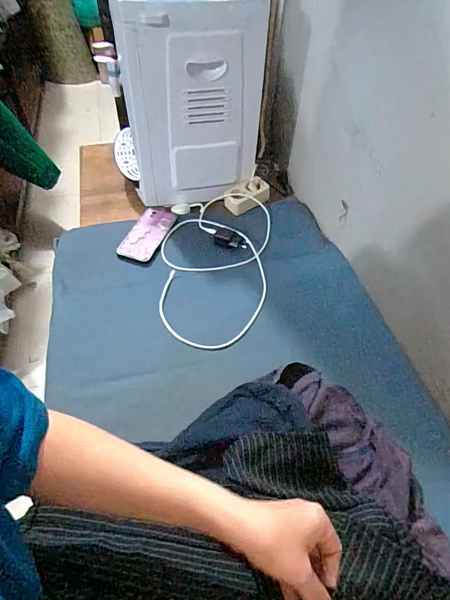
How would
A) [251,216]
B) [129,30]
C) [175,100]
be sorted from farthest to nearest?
1. [251,216]
2. [175,100]
3. [129,30]

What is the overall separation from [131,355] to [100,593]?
1.069 ft

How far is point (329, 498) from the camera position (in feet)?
1.51

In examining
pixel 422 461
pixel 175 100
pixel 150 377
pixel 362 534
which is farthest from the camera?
pixel 175 100

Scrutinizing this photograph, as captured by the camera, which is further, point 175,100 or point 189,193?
point 189,193

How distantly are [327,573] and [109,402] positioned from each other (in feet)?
1.24

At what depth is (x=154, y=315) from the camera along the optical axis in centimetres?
70.1

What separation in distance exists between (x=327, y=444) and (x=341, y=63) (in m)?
0.89

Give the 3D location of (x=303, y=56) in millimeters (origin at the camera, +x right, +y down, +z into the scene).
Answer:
(194, -605, 944)

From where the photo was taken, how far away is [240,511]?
336 millimetres

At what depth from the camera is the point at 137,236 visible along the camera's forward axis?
84.5 centimetres

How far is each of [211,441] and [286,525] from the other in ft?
0.64

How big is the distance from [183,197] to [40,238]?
130.8 centimetres

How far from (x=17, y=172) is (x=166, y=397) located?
63.31 inches

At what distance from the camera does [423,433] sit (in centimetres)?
54.3

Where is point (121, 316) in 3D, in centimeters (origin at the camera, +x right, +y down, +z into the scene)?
(-18.9, 3.0, 69.0)

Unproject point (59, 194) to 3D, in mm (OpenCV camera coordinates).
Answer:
(-996, -632, 2267)

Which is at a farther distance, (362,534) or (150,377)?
(150,377)

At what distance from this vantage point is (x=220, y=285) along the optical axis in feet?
2.54

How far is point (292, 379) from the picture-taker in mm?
587

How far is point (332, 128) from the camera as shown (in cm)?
102.9

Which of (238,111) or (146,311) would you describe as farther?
(238,111)

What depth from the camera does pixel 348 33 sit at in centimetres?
83.4
